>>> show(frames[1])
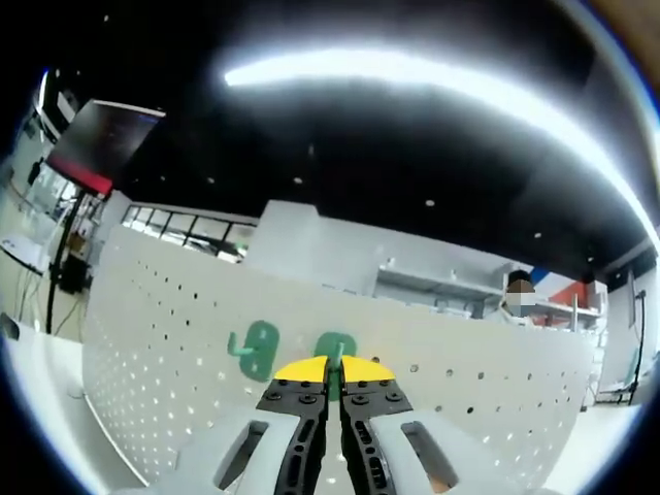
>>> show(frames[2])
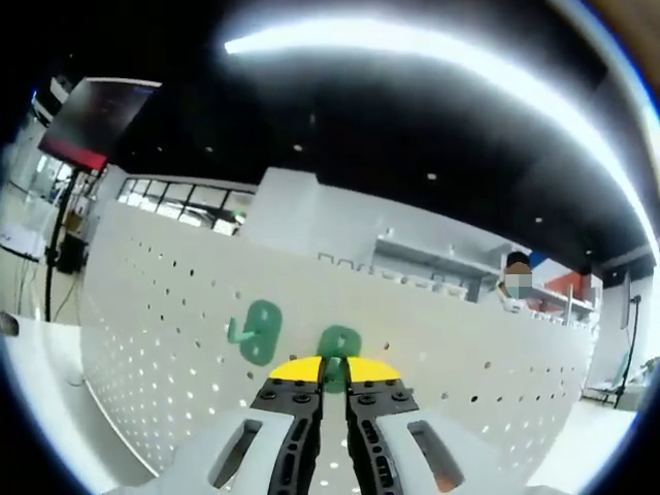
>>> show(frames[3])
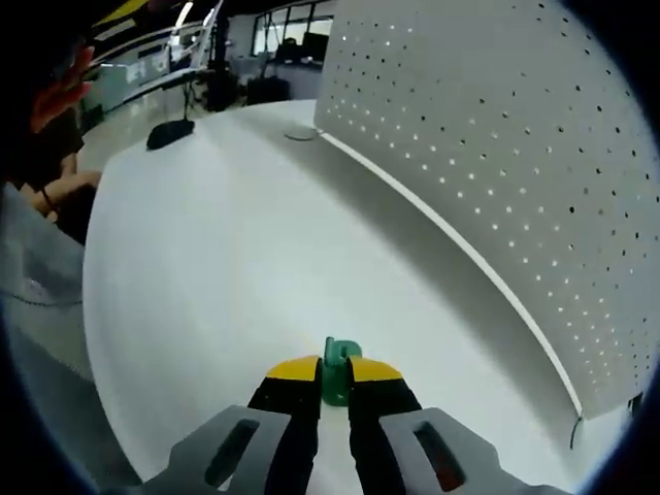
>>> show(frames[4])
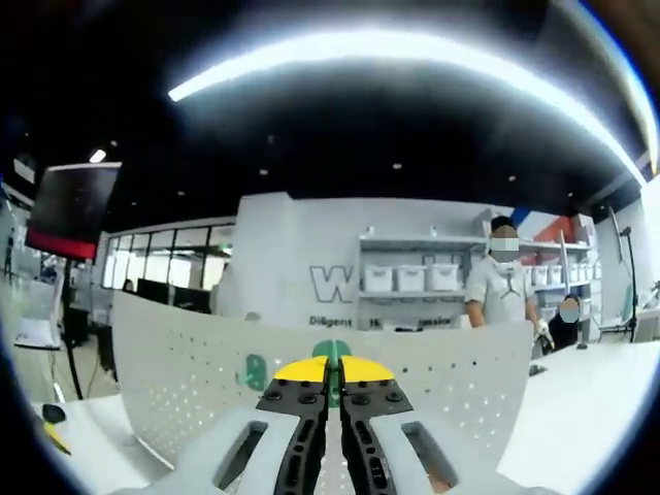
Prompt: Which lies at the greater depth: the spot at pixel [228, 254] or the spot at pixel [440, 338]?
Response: spot at pixel [228, 254]

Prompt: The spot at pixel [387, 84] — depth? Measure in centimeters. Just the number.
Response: 138

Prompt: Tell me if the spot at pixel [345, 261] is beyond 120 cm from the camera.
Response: Yes.

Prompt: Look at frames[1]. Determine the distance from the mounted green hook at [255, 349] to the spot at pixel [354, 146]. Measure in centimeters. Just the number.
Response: 218

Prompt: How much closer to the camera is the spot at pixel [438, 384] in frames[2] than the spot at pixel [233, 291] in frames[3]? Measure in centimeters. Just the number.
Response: 4

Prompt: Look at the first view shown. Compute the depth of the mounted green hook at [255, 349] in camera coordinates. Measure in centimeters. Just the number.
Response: 14

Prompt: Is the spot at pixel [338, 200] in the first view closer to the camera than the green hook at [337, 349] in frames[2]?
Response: No.

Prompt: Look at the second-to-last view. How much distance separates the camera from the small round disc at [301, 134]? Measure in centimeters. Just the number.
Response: 32

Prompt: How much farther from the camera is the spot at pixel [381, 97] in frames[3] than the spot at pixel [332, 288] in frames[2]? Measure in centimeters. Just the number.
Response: 8

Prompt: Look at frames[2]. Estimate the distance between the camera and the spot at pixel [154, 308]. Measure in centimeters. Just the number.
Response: 15

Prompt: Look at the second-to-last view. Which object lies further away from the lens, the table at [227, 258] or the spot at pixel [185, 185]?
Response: spot at pixel [185, 185]

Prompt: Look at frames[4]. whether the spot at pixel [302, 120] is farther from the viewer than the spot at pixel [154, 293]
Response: No.

